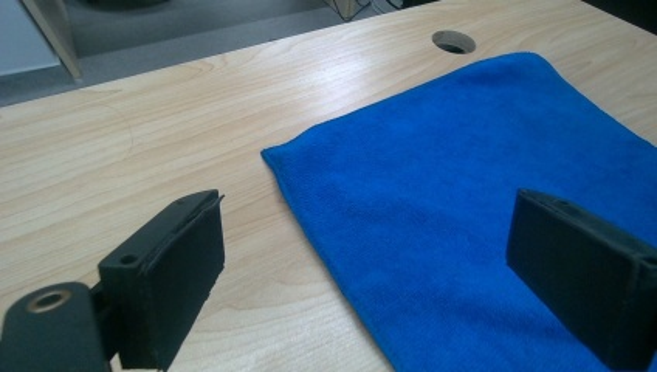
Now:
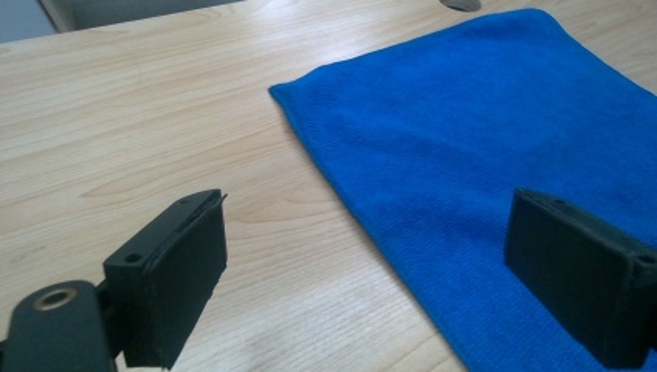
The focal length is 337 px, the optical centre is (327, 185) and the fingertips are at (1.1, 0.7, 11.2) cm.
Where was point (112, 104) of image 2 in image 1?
[103, 175]
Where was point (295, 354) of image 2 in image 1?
out of view
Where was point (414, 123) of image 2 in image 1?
[409, 187]
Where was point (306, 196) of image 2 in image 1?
[299, 276]
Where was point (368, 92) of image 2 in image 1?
[361, 153]
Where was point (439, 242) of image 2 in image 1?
[435, 327]
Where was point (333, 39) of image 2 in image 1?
[327, 91]
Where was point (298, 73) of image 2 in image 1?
[291, 133]
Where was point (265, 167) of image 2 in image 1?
[257, 243]
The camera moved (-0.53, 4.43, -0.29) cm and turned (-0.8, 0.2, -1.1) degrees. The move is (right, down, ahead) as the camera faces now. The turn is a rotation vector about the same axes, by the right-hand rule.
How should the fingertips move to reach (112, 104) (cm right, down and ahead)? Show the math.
Match in image 1: (103, 175)
Lens distortion: small
Without the rotation = (103, 175) rotated by (0.8, -0.2, 1.1) degrees = (101, 166)
Shift in y = 166 - 104 = 62 px
Pixels from centre = 166 - 185 = -19 px
Depth = (focal length * move down - pixels from centre * move ahead) / shift = (337 * 4.43 - (-19) * (-0.29)) / 62 = (1492.91 - 5.51) / 62 = 1487.4 / 62 = 24.0 cm
Right of the camera ≈ -15.5 cm
Down from the camera ≈ -5.8 cm
Offset = (right, down, depth) - fingertips = (-15.5, -5.8, 24.0) - (1.1, 0.7, 11.2) = (-16.6, -6.5, 12.8) cm
Would the fingertips close on that exact spot? no
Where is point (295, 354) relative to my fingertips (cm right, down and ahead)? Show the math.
Match in image 1: out of view, so can't triangulate
Depth ≈ 15.0 cm
Right of the camera = (x - centre x) * depth / focal length = (295 - 327) * 15.0 / 337 = -1.4 cm
Down from the camera = (y - centre y) * depth / focal length = (354 - 185) * 15.0 / 337 = 7.5 cm
Offset = (right, down, depth) - fingertips = (-1.4, 7.5, 15.0) - (1.1, 0.7, 11.2) = (-2.5, 6.8, 3.8) cm
Would the fingertips close on that exact spot? no
